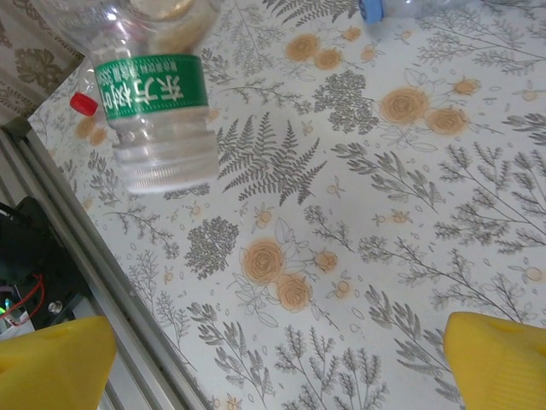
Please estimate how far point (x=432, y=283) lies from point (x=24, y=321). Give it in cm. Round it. About 41 cm.
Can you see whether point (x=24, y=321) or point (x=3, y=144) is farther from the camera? Point (x=3, y=144).
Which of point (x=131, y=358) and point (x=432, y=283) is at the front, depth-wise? Point (x=432, y=283).
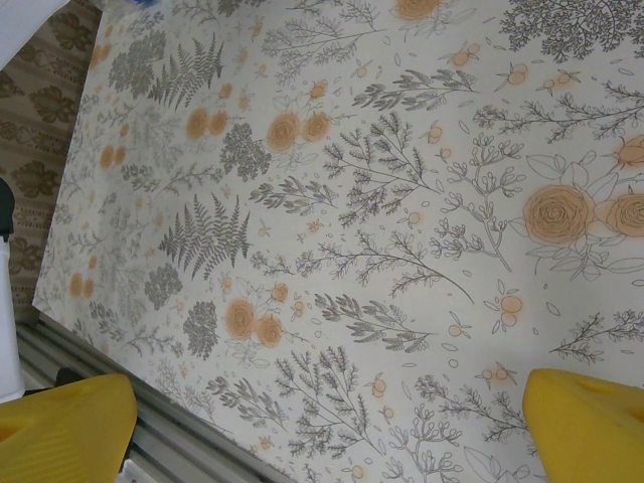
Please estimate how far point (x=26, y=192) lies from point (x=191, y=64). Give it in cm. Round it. About 43 cm.
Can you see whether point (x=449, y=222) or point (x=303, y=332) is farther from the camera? Point (x=303, y=332).
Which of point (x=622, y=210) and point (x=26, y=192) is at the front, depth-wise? Point (x=622, y=210).
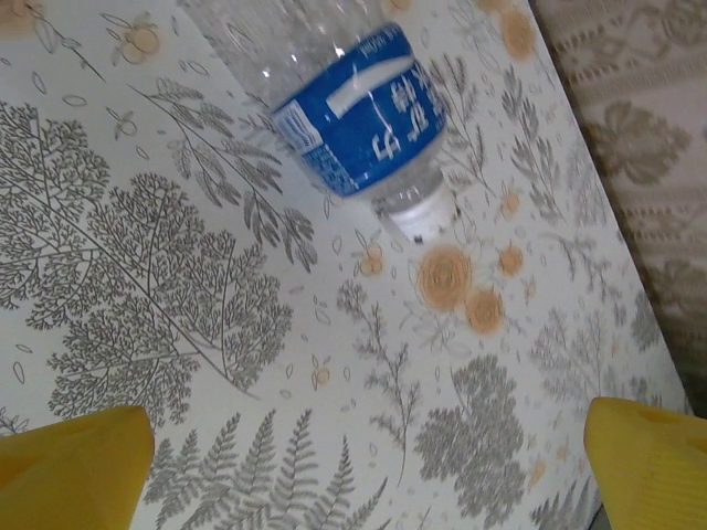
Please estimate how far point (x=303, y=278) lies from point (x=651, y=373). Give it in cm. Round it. About 34 cm.
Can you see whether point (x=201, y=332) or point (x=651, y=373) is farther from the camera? Point (x=651, y=373).
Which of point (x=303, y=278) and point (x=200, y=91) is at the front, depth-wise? Point (x=200, y=91).
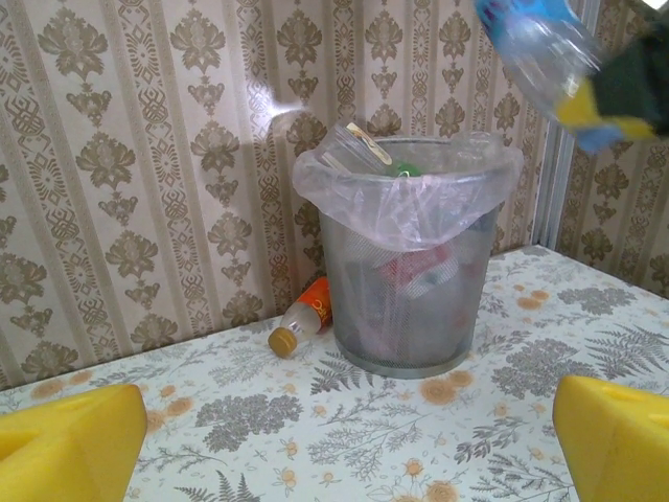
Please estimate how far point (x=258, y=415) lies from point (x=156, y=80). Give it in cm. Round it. About 45 cm.
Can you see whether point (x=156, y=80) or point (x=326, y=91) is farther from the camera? Point (x=326, y=91).
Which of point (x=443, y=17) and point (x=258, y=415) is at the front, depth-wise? Point (x=258, y=415).
